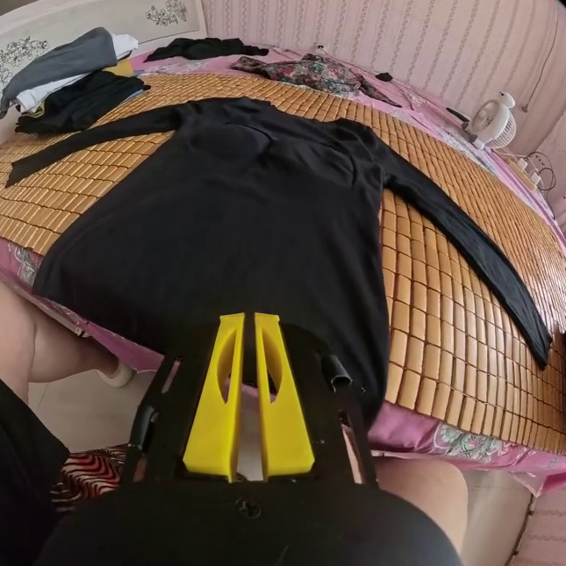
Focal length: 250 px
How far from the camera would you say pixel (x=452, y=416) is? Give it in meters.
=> 0.211 m.
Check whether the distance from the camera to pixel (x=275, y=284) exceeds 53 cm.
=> Nope.
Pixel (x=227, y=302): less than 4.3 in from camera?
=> Nope.
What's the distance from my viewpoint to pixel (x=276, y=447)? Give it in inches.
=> 2.2 in.
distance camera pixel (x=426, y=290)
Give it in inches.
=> 11.3 in.
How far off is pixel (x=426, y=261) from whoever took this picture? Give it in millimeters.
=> 313 mm.
